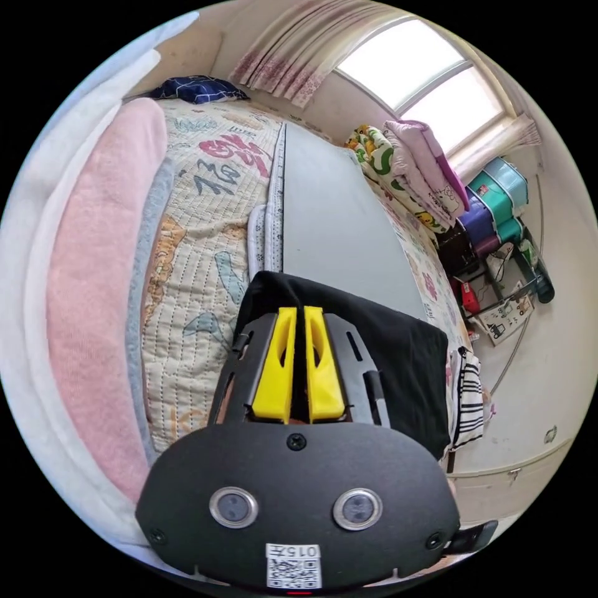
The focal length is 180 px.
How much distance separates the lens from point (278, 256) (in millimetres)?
262

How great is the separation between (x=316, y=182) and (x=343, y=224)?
17.2 centimetres

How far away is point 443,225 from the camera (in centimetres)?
113.0

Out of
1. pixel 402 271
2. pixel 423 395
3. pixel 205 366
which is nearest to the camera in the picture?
pixel 205 366

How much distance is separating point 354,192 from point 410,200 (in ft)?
2.692

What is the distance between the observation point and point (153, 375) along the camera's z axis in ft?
0.441

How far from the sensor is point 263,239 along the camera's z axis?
0.274m

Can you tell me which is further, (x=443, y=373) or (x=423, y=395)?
(x=443, y=373)

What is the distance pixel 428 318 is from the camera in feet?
1.792

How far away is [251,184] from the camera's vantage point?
0.323m

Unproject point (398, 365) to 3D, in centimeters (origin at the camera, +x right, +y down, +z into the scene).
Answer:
(18.5, 11.3, 28.5)

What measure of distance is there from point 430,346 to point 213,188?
0.645 m

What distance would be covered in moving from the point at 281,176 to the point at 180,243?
0.309 m

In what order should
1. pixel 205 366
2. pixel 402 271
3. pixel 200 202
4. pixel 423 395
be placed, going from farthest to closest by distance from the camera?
pixel 402 271
pixel 423 395
pixel 200 202
pixel 205 366

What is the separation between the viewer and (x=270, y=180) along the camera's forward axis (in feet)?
1.144

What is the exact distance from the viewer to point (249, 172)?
1.086 ft

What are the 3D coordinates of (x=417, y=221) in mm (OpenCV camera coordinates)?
(963, -685, 1150)

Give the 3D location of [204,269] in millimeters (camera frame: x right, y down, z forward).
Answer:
(-128, -47, 211)

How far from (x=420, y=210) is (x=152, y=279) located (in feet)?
5.258

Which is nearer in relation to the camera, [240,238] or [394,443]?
[394,443]

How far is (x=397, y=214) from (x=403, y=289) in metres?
0.759

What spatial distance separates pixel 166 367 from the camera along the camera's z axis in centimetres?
14.6

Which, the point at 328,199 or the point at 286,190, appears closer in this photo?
the point at 286,190
